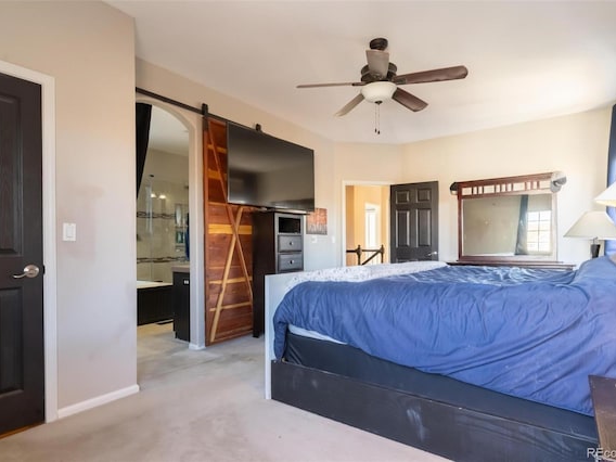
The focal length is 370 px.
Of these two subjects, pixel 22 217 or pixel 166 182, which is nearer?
pixel 22 217

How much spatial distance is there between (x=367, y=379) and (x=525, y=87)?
3.52m

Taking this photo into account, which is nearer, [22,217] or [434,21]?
[22,217]

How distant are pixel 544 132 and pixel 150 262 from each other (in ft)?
19.9

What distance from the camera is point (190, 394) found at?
2603mm

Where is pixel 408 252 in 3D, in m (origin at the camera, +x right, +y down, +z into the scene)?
(1.53, 0.32, 5.66)

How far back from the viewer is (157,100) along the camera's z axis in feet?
11.2

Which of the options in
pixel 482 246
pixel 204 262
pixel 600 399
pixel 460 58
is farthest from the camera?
pixel 482 246

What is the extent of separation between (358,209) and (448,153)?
3.06 meters

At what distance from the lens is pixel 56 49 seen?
232cm

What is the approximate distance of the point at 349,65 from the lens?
3.39m

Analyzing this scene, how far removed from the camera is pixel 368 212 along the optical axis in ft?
30.7

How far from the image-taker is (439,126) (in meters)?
5.15

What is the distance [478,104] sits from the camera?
14.3 ft

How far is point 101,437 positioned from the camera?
2.03m

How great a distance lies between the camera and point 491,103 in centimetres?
431

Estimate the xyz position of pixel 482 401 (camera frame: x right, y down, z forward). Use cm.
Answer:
(80, 78, 170)

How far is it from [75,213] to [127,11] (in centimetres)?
149

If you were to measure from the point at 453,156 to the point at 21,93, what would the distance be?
5085 mm

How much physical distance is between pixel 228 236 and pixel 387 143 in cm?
322

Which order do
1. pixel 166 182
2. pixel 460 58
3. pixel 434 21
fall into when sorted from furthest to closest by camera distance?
pixel 166 182, pixel 460 58, pixel 434 21

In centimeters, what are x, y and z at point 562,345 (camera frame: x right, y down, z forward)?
(103, 46, 150)

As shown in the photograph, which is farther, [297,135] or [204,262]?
[297,135]
